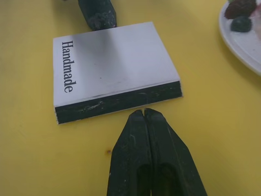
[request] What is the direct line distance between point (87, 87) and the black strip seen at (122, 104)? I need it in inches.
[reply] 1.0 in.
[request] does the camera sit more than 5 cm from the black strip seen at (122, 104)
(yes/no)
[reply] Yes.
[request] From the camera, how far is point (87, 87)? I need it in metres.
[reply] 0.105 m.
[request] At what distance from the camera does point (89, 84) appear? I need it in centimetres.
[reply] 10.6 cm.
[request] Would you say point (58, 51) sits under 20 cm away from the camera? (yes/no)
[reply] Yes.
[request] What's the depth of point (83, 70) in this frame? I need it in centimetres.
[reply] 11.1 cm.
